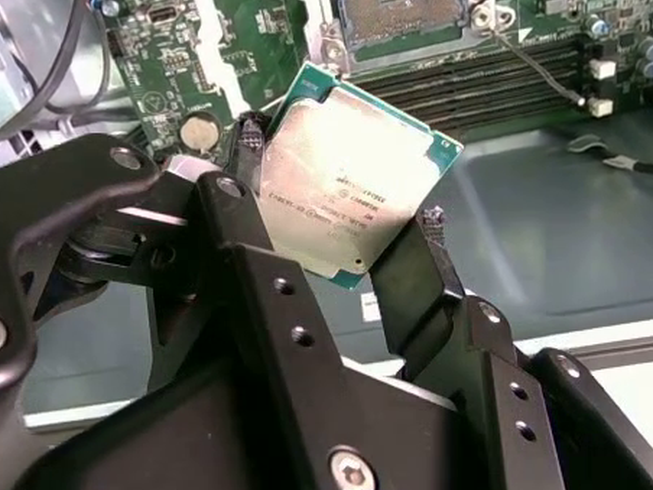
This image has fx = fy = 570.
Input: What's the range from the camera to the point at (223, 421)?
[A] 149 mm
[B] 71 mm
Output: [B] 71 mm
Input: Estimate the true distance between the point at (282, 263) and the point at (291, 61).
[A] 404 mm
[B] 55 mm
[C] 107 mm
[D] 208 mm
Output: [D] 208 mm
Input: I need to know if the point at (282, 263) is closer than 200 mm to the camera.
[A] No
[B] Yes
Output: [B] Yes
